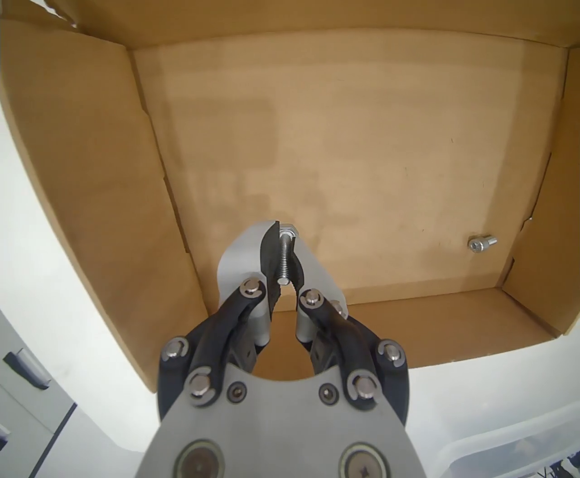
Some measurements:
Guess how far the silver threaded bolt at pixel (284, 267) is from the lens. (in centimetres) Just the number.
13
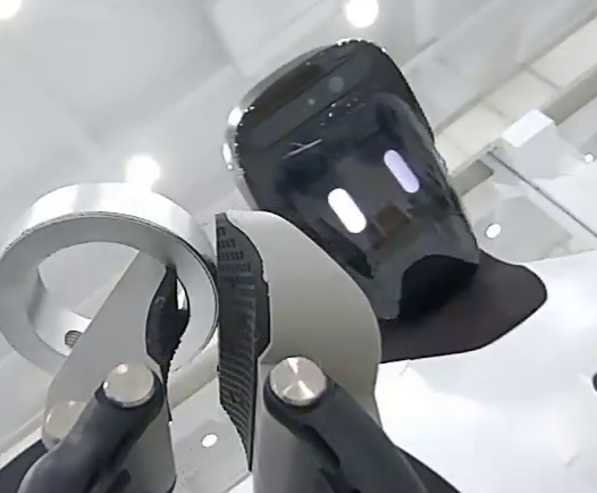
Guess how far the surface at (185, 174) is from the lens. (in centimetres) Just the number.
392
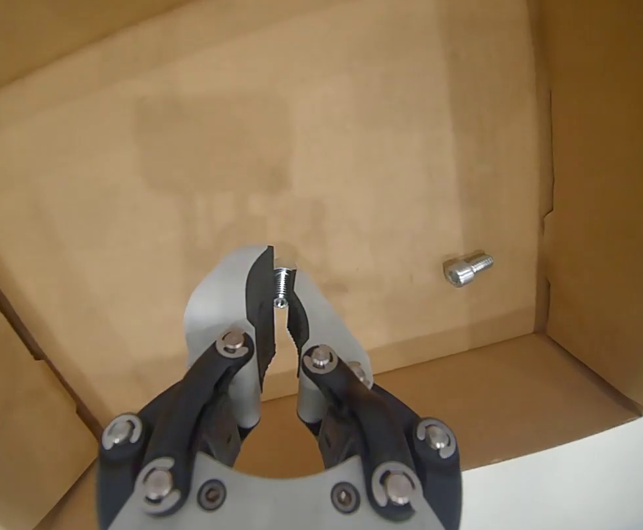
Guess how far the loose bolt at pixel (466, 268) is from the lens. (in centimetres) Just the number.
17
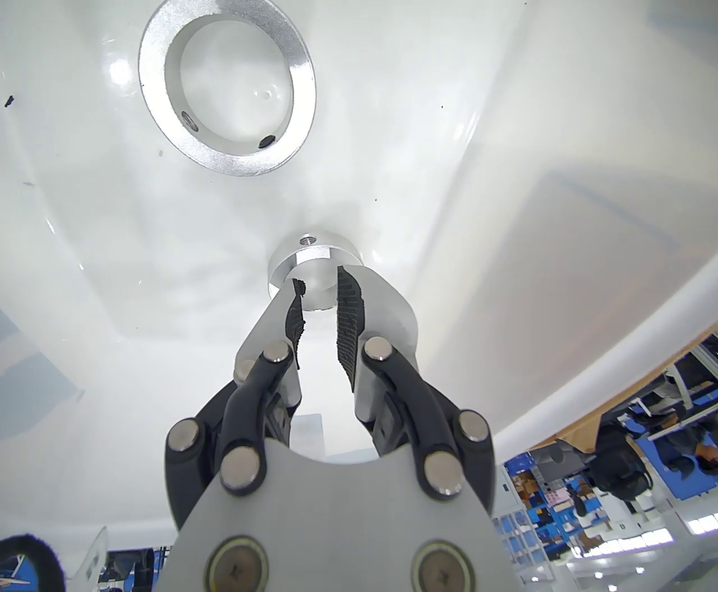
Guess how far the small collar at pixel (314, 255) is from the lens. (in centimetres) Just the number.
13
